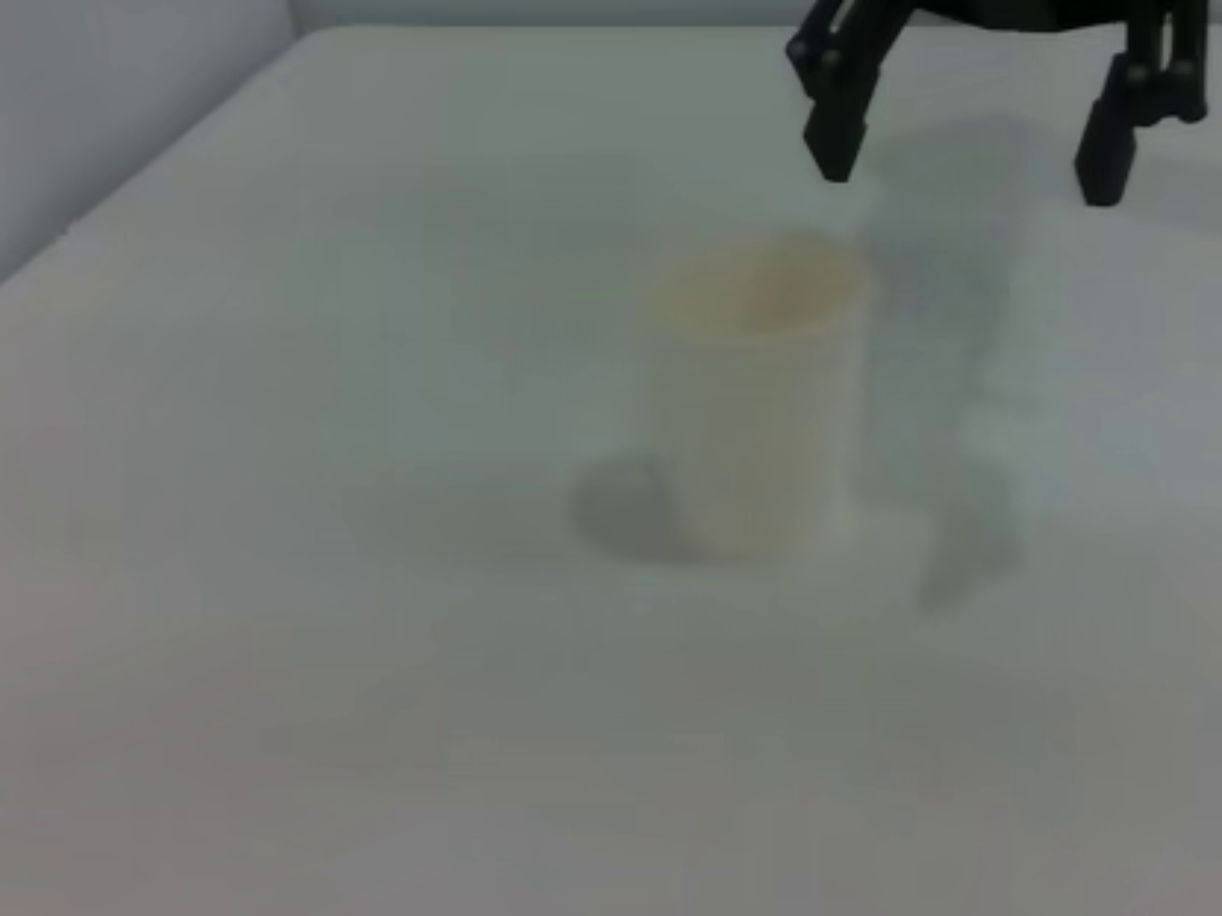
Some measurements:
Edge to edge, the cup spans 5.8 cm.
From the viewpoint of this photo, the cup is 48.1 cm away.
